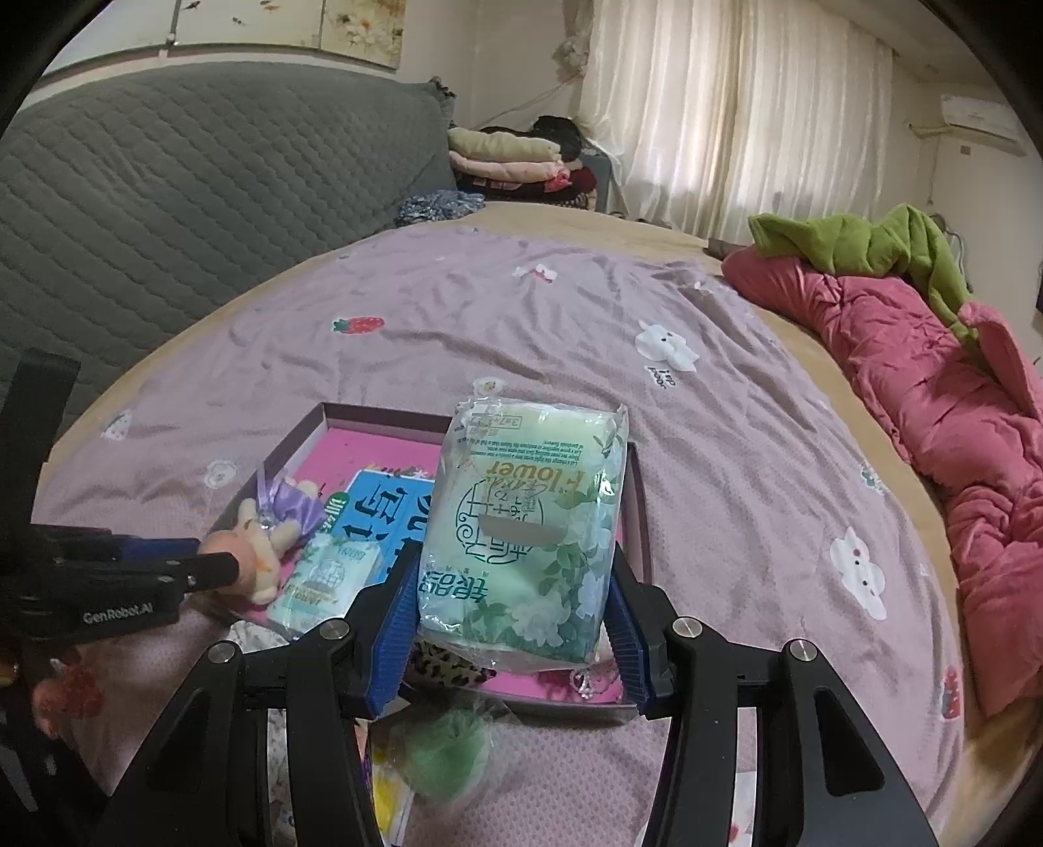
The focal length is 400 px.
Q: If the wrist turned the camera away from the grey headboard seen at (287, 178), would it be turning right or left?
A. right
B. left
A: A. right
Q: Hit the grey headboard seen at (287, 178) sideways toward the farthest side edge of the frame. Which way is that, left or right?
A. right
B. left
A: A. right
